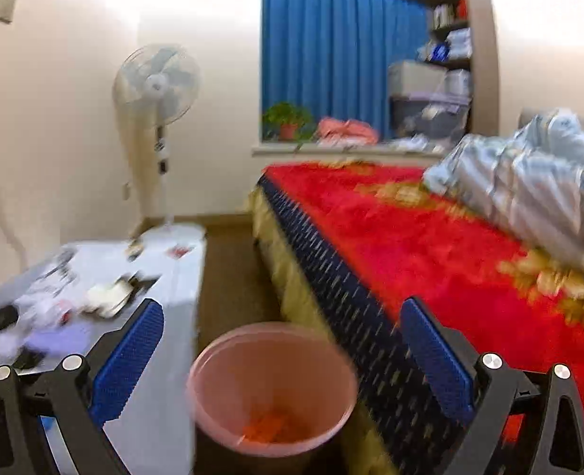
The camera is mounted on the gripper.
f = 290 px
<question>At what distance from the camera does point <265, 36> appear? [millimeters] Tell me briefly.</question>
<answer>I'd estimate 2025 millimeters.</answer>
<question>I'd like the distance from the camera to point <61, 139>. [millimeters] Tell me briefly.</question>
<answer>Depth: 697 millimeters.</answer>
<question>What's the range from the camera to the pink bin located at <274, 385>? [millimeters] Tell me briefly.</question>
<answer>535 millimeters, roughly.</answer>
